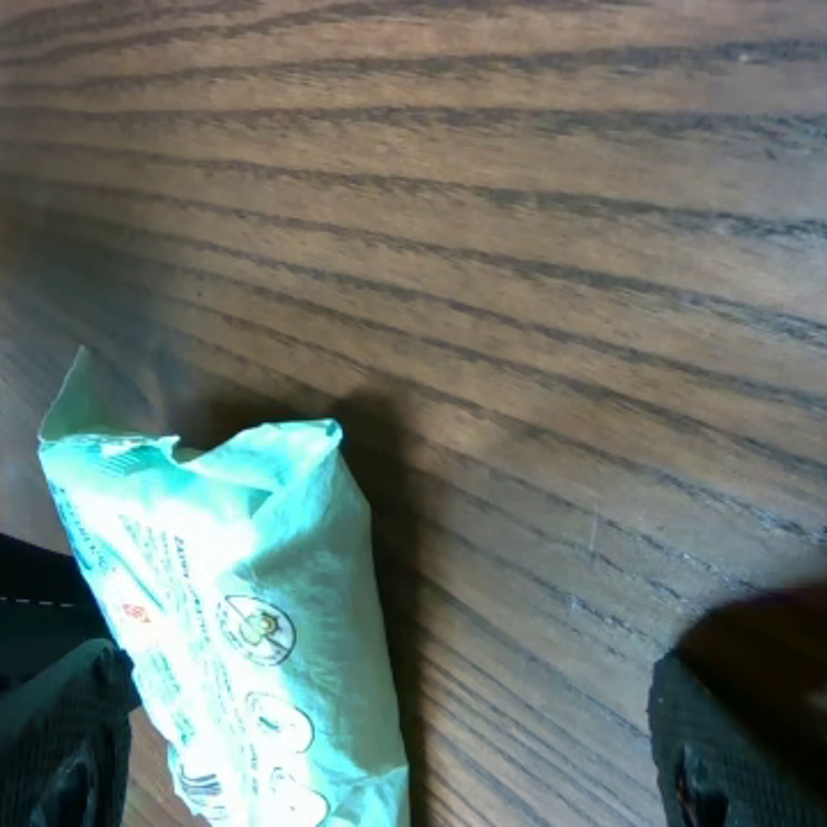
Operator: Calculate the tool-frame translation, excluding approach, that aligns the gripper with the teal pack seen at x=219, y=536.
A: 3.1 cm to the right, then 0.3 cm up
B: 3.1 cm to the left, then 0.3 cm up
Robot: B
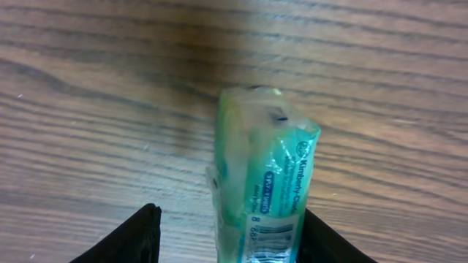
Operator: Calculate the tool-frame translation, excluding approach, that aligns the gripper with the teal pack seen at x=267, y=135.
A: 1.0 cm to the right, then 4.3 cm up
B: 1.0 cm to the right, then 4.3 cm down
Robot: A
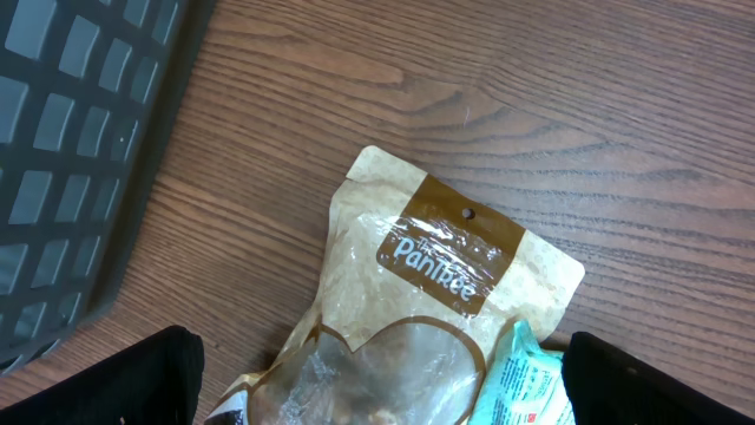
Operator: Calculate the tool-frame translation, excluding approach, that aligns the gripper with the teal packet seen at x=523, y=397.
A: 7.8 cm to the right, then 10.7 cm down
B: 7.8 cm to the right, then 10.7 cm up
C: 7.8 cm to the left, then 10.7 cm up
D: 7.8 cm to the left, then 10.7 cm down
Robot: A
